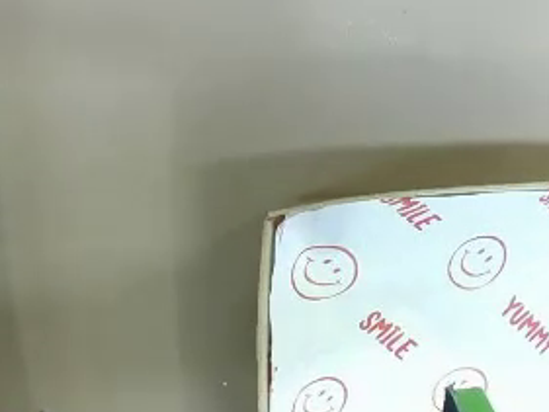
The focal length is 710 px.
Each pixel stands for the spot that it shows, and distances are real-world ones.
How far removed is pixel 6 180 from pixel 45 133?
1.7 centimetres

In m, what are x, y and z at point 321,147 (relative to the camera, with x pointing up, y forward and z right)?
(0.015, 0.183, 0.012)

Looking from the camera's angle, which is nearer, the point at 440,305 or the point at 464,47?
the point at 464,47

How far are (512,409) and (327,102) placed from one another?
0.121 m

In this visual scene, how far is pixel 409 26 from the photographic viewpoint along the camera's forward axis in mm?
175

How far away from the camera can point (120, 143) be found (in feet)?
0.575

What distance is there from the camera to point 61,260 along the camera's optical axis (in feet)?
0.603

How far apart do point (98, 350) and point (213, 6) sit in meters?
0.100

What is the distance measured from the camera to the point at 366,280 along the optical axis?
19.5 cm

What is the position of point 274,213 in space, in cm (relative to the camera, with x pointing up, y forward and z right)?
(-0.2, 18.3, 0.0)

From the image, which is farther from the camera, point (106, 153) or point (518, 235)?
point (518, 235)

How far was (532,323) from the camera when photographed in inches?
8.22

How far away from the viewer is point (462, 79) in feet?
0.595

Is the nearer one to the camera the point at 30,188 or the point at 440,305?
the point at 30,188

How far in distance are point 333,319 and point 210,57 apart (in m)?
0.081

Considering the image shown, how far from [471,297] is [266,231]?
67 mm

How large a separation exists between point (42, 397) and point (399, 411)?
0.109 m

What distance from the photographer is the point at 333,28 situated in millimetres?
173

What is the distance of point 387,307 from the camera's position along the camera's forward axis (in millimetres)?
200

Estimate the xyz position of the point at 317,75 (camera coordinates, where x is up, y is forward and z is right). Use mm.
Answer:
(33, 176, 11)

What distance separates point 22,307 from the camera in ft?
0.614
